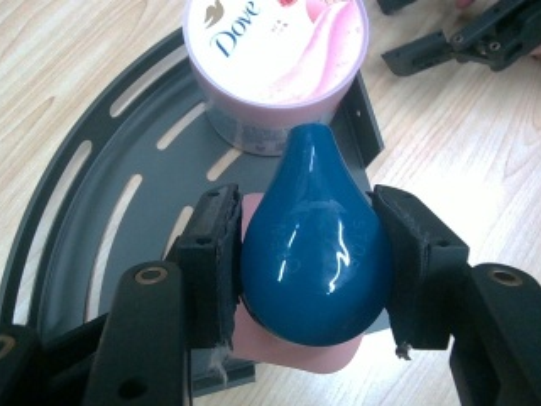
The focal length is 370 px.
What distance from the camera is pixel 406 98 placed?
0.262 meters

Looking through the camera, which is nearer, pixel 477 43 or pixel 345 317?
pixel 345 317

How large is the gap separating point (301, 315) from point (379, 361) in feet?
0.531

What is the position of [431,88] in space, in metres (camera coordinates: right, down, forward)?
(0.117, -0.083, 0.264)

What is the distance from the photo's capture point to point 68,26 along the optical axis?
0.263m

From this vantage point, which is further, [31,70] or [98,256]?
[31,70]

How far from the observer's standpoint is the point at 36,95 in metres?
0.250

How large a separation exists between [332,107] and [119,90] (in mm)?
127

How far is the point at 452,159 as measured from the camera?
252 millimetres

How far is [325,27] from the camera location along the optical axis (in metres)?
0.189

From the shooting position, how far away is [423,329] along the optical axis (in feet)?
0.260

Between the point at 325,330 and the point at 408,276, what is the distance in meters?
0.023

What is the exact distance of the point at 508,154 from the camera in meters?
0.255

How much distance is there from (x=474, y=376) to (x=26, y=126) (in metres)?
0.281

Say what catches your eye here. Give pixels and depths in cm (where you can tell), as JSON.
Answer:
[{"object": "pink Dove jar", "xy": [278, 51], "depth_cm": 18.5}, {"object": "dark grey slotted tray", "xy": [83, 220], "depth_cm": 23.1}, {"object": "glossy dark-blue teardrop-shaped bulb", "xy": [316, 246], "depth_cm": 8.8}, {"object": "pink block", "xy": [286, 351]}]

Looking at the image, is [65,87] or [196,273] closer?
[196,273]

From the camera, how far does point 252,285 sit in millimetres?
91

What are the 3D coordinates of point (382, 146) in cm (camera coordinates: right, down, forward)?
(6.5, -3.3, 21.1)
